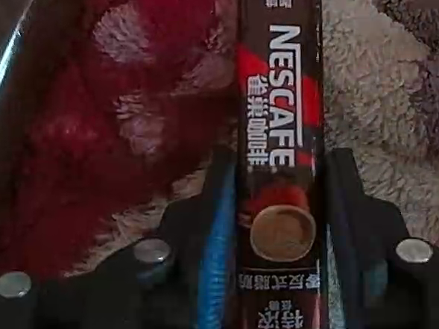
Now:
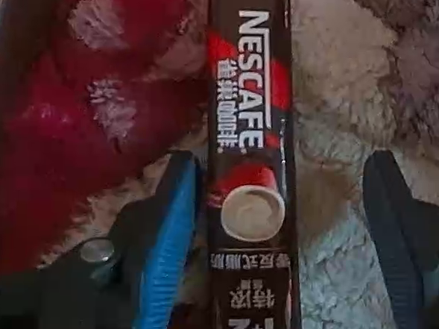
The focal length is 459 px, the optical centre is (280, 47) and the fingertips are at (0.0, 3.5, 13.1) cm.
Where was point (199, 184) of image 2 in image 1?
[235, 198]
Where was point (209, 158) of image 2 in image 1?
[238, 176]
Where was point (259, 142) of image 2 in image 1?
[290, 161]
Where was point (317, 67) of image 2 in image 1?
[348, 82]
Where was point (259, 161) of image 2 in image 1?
[290, 180]
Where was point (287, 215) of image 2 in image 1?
[318, 235]
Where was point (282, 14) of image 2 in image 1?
[314, 29]
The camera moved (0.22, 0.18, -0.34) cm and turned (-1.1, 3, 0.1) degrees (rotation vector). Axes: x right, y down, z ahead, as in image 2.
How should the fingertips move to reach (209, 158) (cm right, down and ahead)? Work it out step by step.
In image 1: (238, 176)
Lens distortion: small
Without the rotation = (238, 176) rotated by (1.1, -3, -0.1) degrees = (214, 167)
Shift in y = 167 - 158 = 9 px, too small to triangulate
Depth by eye ~ 11.7 cm
Right of the camera = (x - centre x) * depth / focal length = (209 - 280) * 11.7 / 459 = -1.8 cm
Down from the camera = (y - centre y) * depth / focal length = (158 - 47) * 11.7 / 459 = 2.8 cm
Offset = (right, down, depth) - fingertips = (-1.8, 2.8, 11.7) - (0.0, 3.5, 13.1) = (-1.8, -0.7, -1.4) cm
Would the fingertips close on that exact spot? yes
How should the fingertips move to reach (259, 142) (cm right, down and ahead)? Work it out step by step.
In image 1: (290, 161)
Lens distortion: small
Without the rotation = (290, 161) rotated by (1.1, -3, -0.1) degrees = (266, 152)
Shift in y = 152 - 142 = 10 px
Pixels from centre = 152 - 47 = 105 px
Depth = (focal length * move down - pixels from centre * move ahead) / shift = (459 * 0.18 - 105 * (-0.34)) / 10 = (82.62 - (-35.7)) / 10 = 118.32 / 10 = 11.8 cm
Right of the camera = (x - centre x) * depth / focal length = (259 - 280) * 11.8 / 459 = -0.5 cm
Down from the camera = (y - centre y) * depth / focal length = (142 - 47) * 11.8 / 459 = 2.4 cm
Offset = (right, down, depth) - fingertips = (-0.5, 2.4, 11.8) - (0.0, 3.5, 13.1) = (-0.5, -1.1, -1.3) cm
Would the fingertips close on that exact spot? maybe
